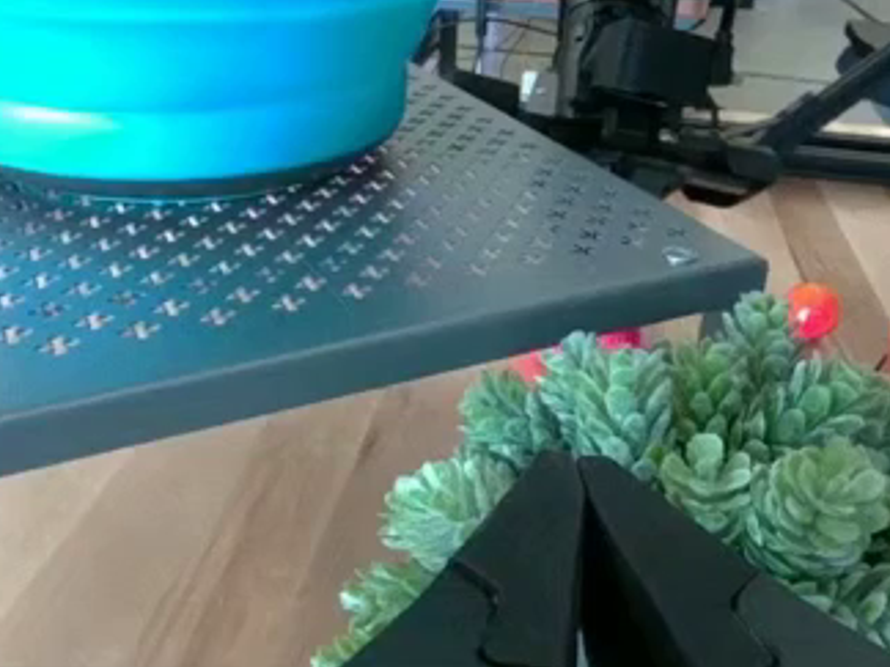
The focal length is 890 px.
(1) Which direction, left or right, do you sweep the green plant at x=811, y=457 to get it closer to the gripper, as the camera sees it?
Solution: left
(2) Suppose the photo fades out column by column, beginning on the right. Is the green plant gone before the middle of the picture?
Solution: yes
